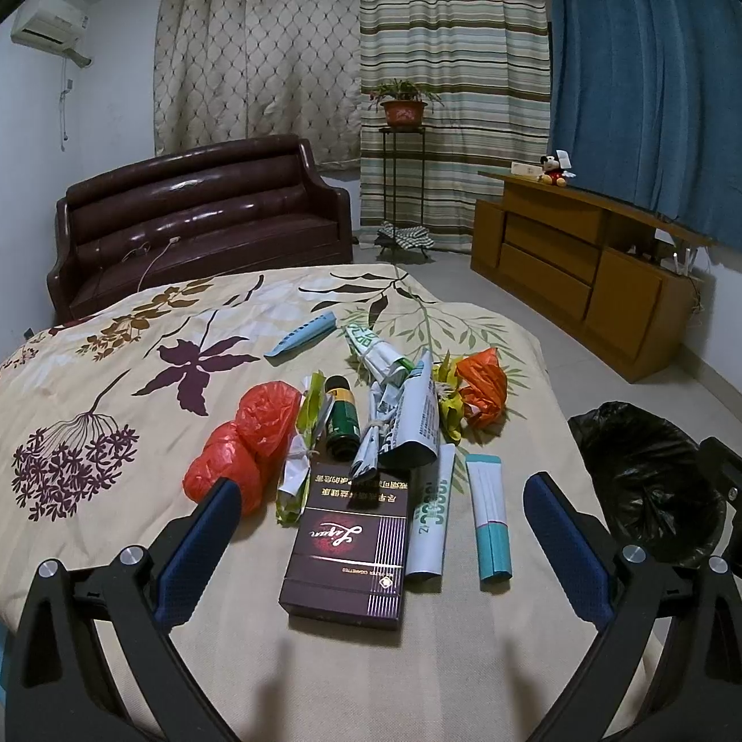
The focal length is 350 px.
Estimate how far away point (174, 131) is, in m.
1.718
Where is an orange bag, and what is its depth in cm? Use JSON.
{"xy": [486, 392], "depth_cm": 23.5}
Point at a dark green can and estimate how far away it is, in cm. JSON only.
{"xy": [343, 434], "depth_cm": 21.7}
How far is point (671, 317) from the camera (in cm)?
108.2
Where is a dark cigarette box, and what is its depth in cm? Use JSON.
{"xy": [343, 575], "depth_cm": 14.3}
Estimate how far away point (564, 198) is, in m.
1.258
